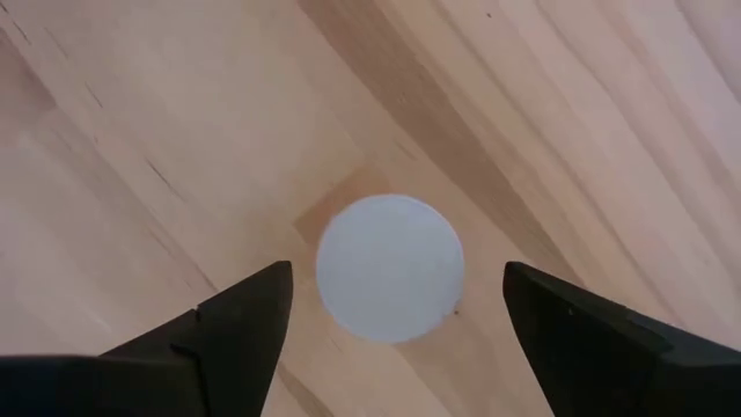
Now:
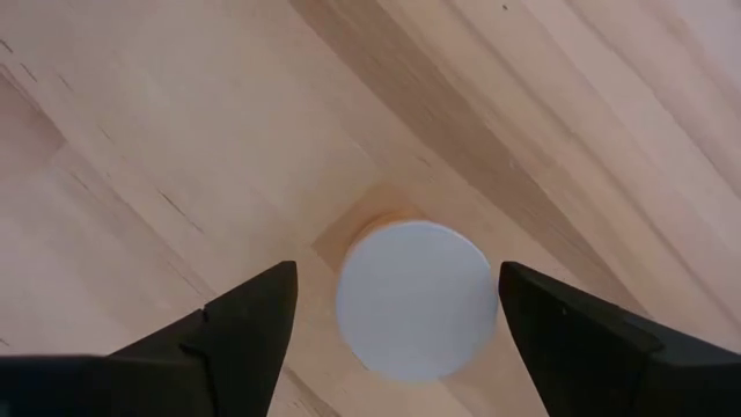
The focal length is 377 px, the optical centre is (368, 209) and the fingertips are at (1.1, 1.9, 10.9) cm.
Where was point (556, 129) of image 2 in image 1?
[525, 127]
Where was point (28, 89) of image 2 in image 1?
[19, 49]
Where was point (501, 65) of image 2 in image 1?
[480, 65]
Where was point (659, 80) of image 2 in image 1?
[620, 92]
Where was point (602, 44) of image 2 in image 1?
[571, 54]
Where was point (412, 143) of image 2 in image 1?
[395, 131]
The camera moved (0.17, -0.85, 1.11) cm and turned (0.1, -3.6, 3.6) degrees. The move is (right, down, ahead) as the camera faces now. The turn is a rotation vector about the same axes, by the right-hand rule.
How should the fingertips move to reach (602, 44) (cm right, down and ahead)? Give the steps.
Same point in image 1: (571, 54)
Lens distortion: small, but the parallax is too slight for a reliable depth
Estimated depth ~ 16.3 cm
Right of the camera ~ 10.3 cm
Down from the camera ~ -7.2 cm
From the fingertips = (right, down, depth) - fingertips = (10.3, -7.2, 16.3) - (1.1, 1.9, 10.9) = (9.2, -9.1, 5.4) cm
Is that point where the fingertips would close? no
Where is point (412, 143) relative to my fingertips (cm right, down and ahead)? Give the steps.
Same point in image 1: (395, 131)
Lens distortion: small
With the camera's turn undone = (395, 131) rotated by (-0.1, 3.6, -3.6) degrees = (414, 129)
Disparity in y = 129 - 143 = -14 px
Pixels from centre = 129 - 209 = -80 px
Depth = (focal length * move down - pixels from centre * move ahead) / disparity = (377 * (-0.85) - (-80) * 1.11) / (-14) = (-320.45 - (-88.8)) / (-14) = -231.65 / (-14) = 16.5 cm
Right of the camera = (x - centre x) * depth / focal length = (412 - 368) * 16.5 / 377 = 1.9 cm
Down from the camera = (y - centre y) * depth / focal length = (143 - 209) * 16.5 / 377 = -2.9 cm
From the fingertips = (right, down, depth) - fingertips = (1.9, -2.9, 16.5) - (1.1, 1.9, 10.9) = (0.8, -4.8, 5.6) cm
Is that point where the fingertips would close? no
